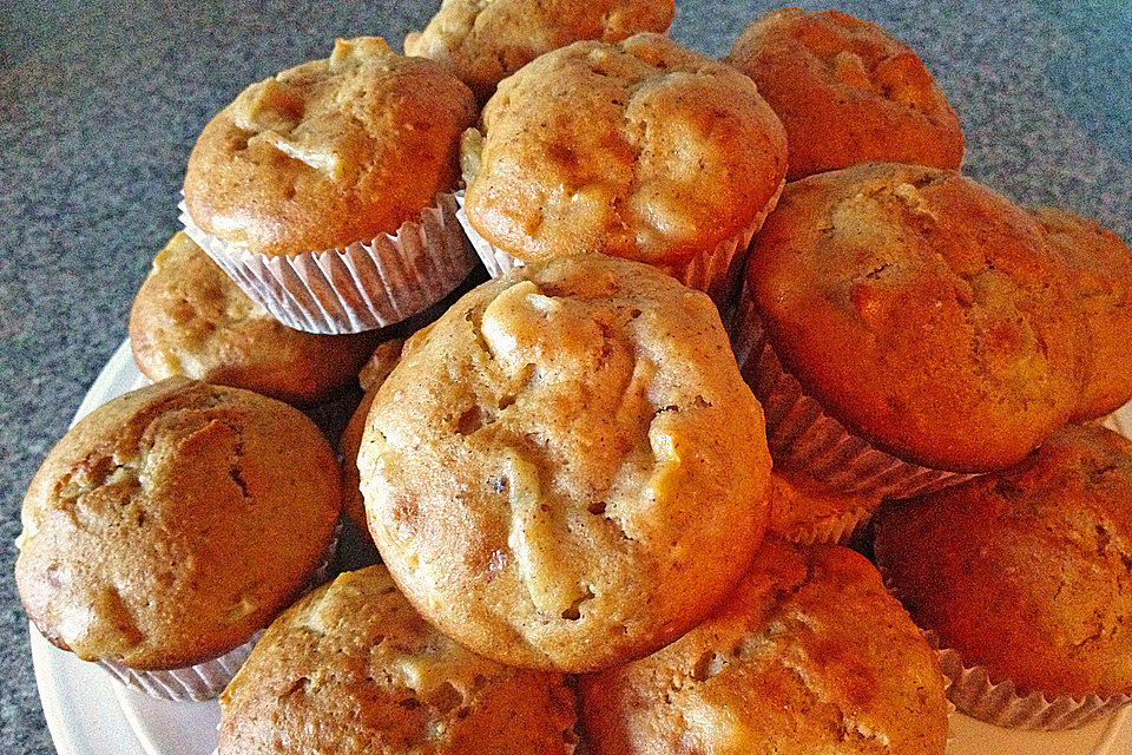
Question: The pleated baking cup located at <688, 271> or the golden brown muffin located at <567, 464>, farther from camera? Use a full sentence.
Answer: Of the two, the pleated baking cup located at <688, 271> and the golden brown muffin located at <567, 464>, the farther is the pleated baking cup.

Question: farther from camera: pixel <228, 346> or pixel <683, 328>? Use a full sentence.
Answer: Out of pixel <228, 346> and pixel <683, 328>, the one further from the camera is pixel <228, 346>.

Question: Checking: how far is the golden brown muffin located at <567, 464> from the pleated baking cup located at <688, 271>? A rough figure will do. Use a full sentence.
Answer: Measured in 3D, the distance from the golden brown muffin located at <567, 464> to the pleated baking cup located at <688, 271> is 6 cm.

Question: Straight-line distance, pixel <228, 346> to pixel <221, 534>? A rough figure will do. Use a full sentence.
Answer: Going straight from pixel <228, 346> to pixel <221, 534> covers 6 cm.

Question: How much is the distance from pixel <683, 328> to pixel <829, 562>? A rough figure will do. Tell me briefly.
Answer: Straight-line distance, pixel <683, 328> to pixel <829, 562>: 6 cm.

Question: How far off is pixel <829, 562> from whoever took this picture? A rough figure will do. Use a full sentence.
Answer: From the viewpoint of this photo, pixel <829, 562> is 22 cm away.

